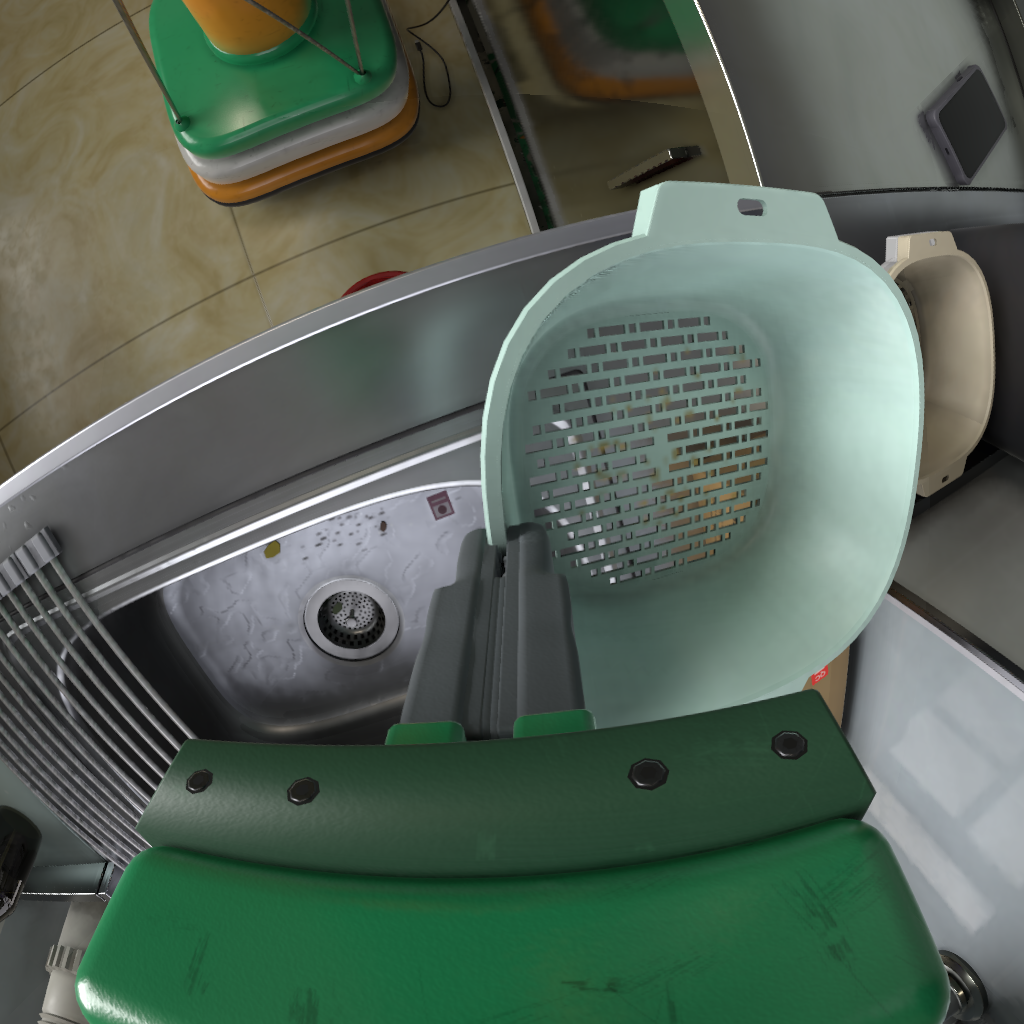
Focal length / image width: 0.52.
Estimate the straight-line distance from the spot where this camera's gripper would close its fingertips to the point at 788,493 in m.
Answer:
0.156

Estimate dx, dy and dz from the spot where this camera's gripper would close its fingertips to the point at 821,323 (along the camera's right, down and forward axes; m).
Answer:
(0.123, -0.091, 0.024)

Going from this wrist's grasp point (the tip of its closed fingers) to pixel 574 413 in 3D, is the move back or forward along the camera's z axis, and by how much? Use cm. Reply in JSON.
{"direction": "forward", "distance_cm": 5.1}

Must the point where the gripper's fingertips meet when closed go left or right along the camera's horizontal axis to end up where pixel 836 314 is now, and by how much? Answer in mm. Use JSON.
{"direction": "right", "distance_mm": 124}

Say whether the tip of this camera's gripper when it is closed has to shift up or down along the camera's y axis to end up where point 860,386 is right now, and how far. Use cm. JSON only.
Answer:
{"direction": "up", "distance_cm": 6.7}

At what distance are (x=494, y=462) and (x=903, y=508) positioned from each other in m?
0.170

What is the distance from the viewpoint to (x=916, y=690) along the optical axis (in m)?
0.321

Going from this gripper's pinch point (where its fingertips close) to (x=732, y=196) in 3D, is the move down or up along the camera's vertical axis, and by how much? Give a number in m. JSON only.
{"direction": "up", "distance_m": 0.101}

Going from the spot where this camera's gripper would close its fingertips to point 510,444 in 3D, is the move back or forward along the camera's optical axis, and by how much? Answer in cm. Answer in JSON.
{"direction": "forward", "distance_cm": 4.6}

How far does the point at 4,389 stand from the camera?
2.757 feet

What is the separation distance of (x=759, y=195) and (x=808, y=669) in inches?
7.01

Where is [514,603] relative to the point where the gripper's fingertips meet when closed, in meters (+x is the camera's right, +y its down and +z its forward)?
(0.001, 0.003, -0.042)

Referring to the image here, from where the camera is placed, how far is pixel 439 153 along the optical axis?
0.911 meters

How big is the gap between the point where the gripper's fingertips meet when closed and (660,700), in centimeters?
8.9

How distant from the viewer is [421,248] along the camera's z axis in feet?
3.213

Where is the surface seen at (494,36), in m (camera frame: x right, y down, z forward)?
(-0.030, -0.813, 0.652)

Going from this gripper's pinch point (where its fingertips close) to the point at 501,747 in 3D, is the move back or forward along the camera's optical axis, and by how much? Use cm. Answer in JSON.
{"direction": "back", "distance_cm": 9.0}

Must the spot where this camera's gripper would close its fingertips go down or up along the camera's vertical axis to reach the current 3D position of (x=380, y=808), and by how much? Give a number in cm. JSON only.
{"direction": "down", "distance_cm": 1.9}

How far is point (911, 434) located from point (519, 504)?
0.161 meters

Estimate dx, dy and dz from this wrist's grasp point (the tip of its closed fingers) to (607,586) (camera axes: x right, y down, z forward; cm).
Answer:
(4.3, 1.7, 8.3)
